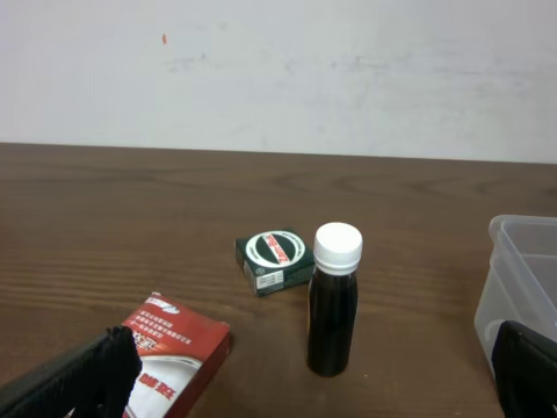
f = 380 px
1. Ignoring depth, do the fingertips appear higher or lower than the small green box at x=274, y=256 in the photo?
lower
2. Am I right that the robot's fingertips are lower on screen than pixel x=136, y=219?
yes
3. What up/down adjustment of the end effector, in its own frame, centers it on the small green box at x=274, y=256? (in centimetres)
down 12.0 centimetres
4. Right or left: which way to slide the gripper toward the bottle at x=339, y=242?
right
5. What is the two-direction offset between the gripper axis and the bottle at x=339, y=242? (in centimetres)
right 2.0 centimetres; down 4.6 centimetres
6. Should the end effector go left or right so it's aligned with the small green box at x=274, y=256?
left
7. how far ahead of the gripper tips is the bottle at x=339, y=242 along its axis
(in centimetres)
approx. 12.6 centimetres
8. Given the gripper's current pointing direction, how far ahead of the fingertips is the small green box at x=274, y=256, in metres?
approx. 0.224 metres
